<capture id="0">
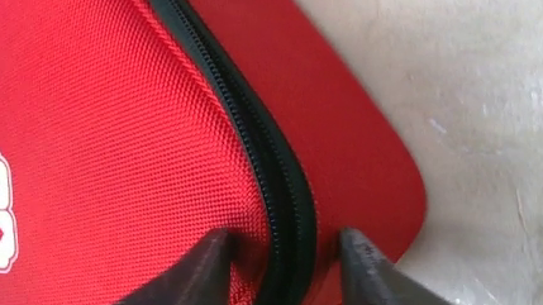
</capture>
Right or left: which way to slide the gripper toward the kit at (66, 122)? left
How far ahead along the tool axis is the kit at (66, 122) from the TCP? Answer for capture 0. approximately 49 millimetres
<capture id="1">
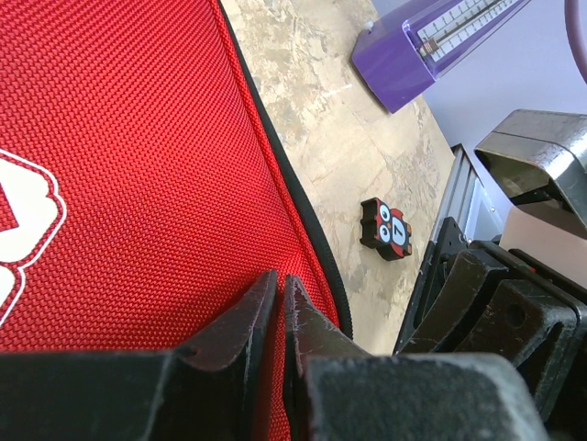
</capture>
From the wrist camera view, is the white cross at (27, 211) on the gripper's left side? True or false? true
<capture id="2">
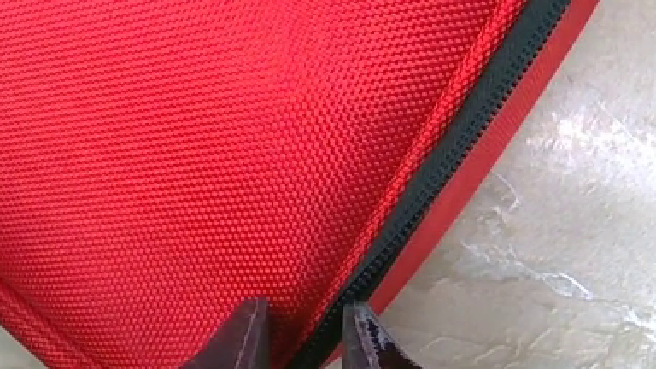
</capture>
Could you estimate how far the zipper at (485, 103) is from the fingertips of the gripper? approximately 59 millimetres
